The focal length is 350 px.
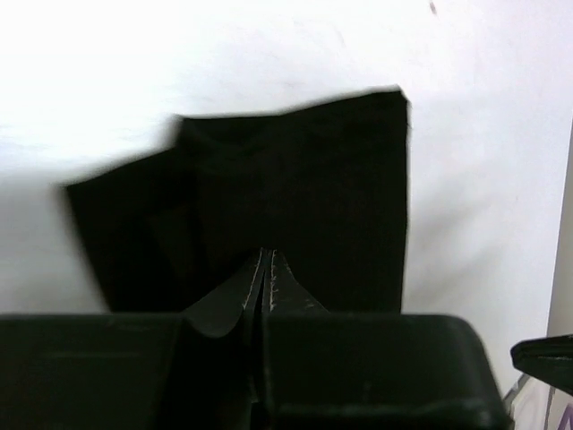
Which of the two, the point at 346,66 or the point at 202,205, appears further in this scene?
the point at 346,66

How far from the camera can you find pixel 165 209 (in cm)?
14.2

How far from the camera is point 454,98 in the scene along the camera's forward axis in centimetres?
28.4

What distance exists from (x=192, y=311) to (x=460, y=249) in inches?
12.40

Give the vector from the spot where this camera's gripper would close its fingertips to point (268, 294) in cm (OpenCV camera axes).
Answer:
(0.2, 0.4, -5.5)

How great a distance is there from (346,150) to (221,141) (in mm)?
75

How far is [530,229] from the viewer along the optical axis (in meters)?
0.456

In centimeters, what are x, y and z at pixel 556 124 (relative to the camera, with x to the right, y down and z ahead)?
(36.4, -12.4, 45.7)

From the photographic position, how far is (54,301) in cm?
12.7

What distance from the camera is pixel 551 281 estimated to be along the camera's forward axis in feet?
1.855

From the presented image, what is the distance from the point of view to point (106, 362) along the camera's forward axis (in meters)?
0.032

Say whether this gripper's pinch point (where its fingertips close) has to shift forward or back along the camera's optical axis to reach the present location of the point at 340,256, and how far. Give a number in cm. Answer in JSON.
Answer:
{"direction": "forward", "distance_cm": 5.4}

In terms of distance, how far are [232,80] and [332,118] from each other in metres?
0.060

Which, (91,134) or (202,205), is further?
(202,205)

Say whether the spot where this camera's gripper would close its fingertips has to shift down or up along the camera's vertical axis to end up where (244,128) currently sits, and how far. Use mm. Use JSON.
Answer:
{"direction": "up", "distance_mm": 58}

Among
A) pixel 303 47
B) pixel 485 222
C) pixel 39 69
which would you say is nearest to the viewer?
pixel 39 69

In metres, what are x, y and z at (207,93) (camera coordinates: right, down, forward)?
(-0.032, -0.054, 0.152)

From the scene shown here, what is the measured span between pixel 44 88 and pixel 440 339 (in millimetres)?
137

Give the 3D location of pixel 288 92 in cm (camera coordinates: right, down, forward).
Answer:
(0.5, -6.4, 17.9)

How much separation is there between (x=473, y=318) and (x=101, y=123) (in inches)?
15.70

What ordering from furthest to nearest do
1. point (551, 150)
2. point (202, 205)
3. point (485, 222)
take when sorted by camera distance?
point (551, 150) > point (485, 222) > point (202, 205)

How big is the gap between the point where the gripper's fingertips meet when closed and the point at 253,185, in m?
0.035

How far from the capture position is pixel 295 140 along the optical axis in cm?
17.6

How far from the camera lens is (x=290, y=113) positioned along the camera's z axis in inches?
6.98

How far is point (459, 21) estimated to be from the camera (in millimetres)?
273

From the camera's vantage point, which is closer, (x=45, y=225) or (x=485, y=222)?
(x=45, y=225)

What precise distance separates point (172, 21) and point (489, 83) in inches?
11.78
